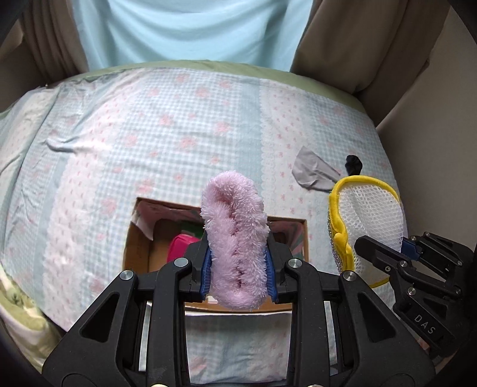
(1) Pick the nearer of the fluffy pale pink cloth and the open brown cardboard box.
Solution: the fluffy pale pink cloth
(2) What is the distance between the camera and the blue-and-pink patchwork cover?
Solution: 48.0 centimeters
(3) The fluffy pale pink cloth — how wide is it in reality?
Solution: 3.1 centimeters
(4) How far are the blue-and-pink patchwork cover located at (167, 125) and the fluffy pale pink cloth located at (235, 232) from each other?
Solution: 47.8 centimeters
